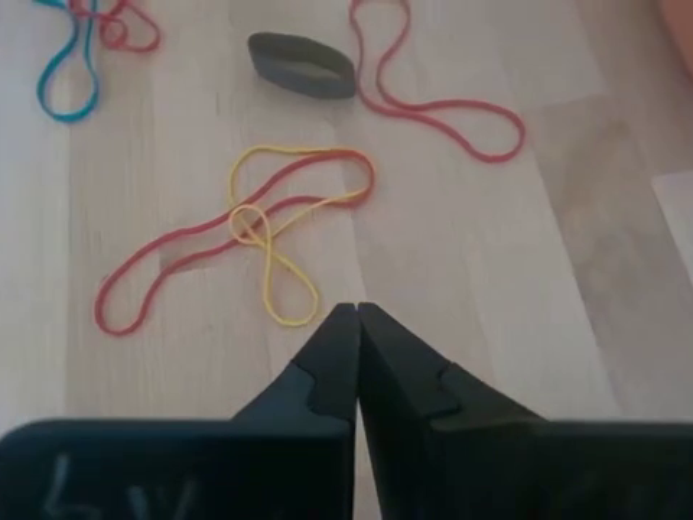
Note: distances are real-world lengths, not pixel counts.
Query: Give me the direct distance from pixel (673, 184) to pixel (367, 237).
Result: 0.145 m.
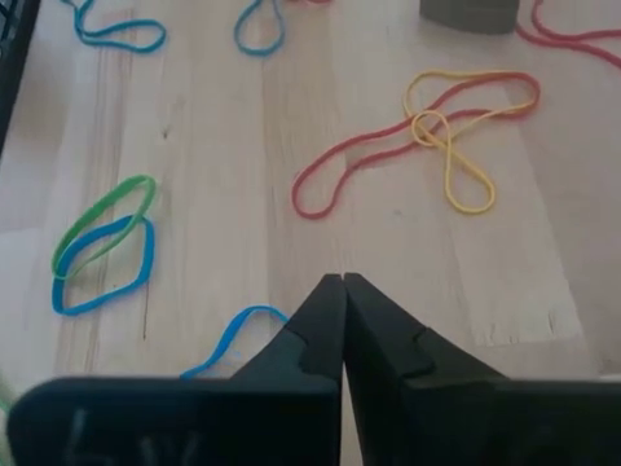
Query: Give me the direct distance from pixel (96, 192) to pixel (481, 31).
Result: 0.254 m.
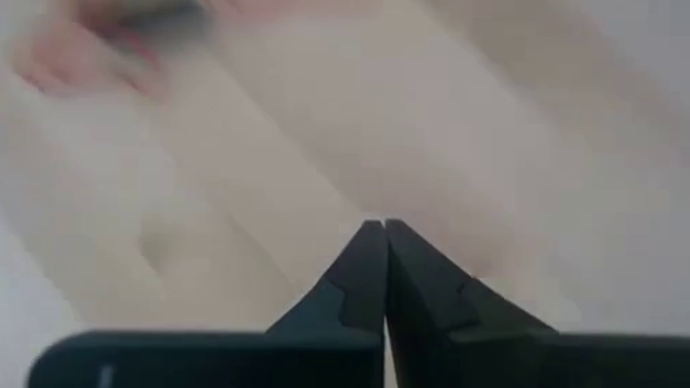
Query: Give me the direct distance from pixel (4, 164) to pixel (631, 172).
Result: 0.314 m.
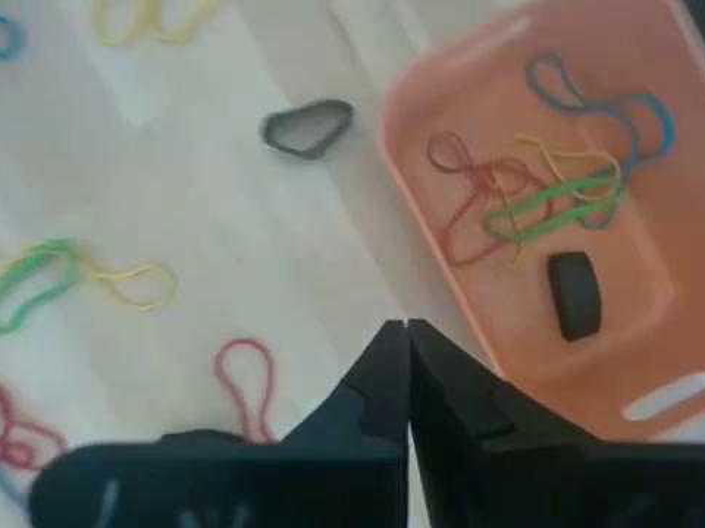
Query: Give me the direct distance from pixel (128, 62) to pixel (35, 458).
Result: 0.253 m.
